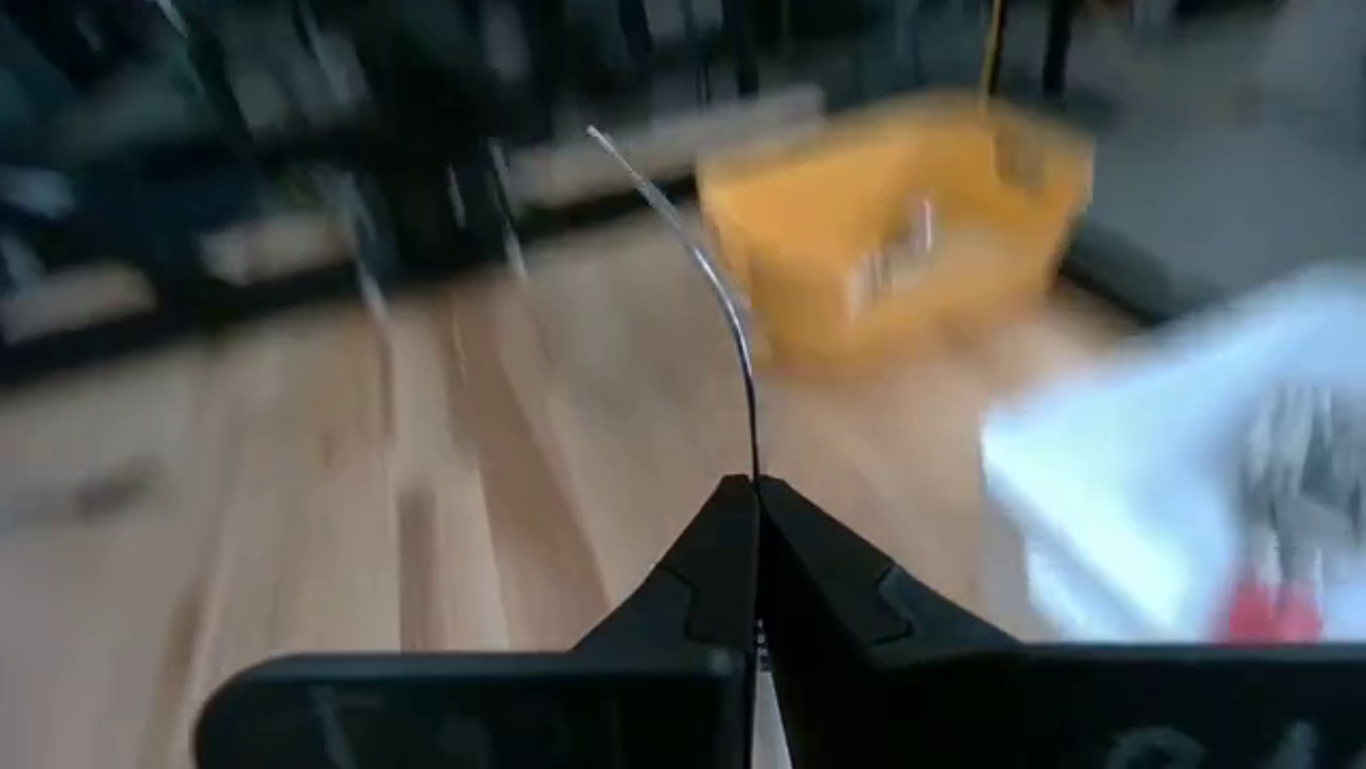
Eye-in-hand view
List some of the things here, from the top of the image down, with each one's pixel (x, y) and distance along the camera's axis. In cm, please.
1. yellow plastic bin: [906, 221], 49.9 cm
2. white plastic bag: [1119, 483], 29.0 cm

